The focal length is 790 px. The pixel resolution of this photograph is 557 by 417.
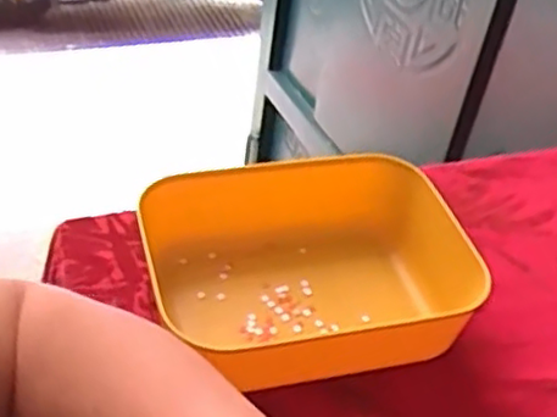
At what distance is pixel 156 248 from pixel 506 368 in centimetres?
23.0

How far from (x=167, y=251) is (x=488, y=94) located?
0.535 meters

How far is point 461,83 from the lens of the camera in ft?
3.159

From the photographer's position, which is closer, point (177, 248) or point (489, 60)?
point (177, 248)

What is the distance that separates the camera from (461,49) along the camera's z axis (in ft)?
3.087

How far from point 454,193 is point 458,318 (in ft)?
0.601

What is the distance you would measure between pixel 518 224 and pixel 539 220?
0.018 m

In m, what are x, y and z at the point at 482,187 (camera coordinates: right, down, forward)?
(0.157, -0.017, 0.618)

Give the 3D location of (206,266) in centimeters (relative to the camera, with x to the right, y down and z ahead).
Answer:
(-4.7, 3.8, 51.2)

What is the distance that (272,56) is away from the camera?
1.412 meters

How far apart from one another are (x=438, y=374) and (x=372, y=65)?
2.464 feet

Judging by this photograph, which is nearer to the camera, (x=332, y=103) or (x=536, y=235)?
(x=536, y=235)

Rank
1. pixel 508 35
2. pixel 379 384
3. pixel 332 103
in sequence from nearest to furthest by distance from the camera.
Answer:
pixel 379 384, pixel 508 35, pixel 332 103

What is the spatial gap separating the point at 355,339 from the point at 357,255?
123 mm

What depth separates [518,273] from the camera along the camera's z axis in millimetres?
551

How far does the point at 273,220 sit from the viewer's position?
1.724 ft

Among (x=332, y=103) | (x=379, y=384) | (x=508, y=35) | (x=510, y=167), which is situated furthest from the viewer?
(x=332, y=103)

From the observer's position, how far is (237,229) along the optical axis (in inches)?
20.43

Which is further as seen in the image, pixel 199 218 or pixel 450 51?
pixel 450 51

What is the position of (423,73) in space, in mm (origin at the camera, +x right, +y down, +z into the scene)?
(187, -175, 1032)

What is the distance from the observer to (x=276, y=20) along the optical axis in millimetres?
1397

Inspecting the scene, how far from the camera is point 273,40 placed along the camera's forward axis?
141.9cm

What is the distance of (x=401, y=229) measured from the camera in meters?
0.530
